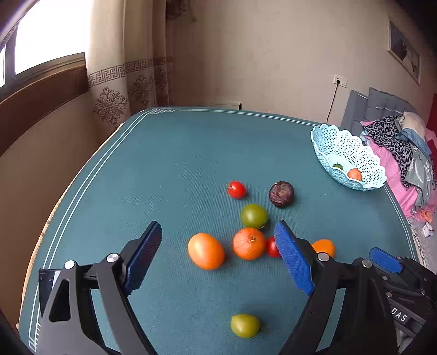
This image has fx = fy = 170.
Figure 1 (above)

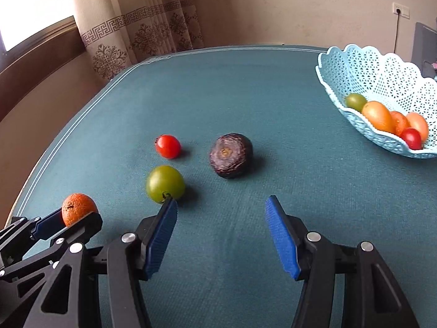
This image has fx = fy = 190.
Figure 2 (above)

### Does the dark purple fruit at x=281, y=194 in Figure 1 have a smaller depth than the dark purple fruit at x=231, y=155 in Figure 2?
no

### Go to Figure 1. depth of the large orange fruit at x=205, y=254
approximately 165mm

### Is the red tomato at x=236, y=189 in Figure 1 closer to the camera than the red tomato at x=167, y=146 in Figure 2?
no

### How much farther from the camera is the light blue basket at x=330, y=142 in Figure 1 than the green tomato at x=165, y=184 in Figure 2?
213mm

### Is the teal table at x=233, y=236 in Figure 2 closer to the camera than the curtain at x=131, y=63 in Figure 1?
yes

